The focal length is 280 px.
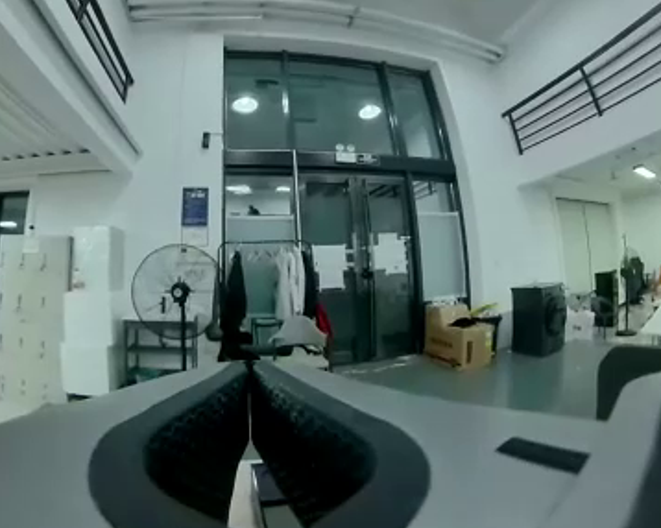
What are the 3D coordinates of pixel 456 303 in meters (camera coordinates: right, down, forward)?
(1.956, 0.622, 4.419)

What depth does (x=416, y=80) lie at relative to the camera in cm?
474.3

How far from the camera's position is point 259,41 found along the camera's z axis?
3.455 metres

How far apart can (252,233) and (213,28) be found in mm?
3240

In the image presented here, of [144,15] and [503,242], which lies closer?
[144,15]

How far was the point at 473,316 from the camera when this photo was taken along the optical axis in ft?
12.877

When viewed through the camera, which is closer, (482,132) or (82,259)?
(82,259)

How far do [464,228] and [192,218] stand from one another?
13.554 ft

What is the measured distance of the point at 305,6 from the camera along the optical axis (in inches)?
124.70

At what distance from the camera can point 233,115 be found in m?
3.506

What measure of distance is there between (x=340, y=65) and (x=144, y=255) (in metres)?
4.360

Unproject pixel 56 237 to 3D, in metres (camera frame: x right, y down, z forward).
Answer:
(-2.716, -0.202, 1.943)

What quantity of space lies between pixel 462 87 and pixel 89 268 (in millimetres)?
6361

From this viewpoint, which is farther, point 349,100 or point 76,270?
point 349,100

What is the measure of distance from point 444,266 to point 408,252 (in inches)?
27.40

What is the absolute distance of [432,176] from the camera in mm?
4540

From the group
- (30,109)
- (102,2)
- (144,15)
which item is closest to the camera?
(30,109)

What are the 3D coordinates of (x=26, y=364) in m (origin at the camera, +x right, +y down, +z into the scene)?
(-3.012, 1.211, 1.772)

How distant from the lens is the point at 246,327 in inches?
131.34

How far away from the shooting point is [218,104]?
307.2 centimetres

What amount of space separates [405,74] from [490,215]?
2885mm

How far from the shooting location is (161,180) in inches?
109.08

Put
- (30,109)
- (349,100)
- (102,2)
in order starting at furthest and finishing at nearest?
(349,100), (102,2), (30,109)
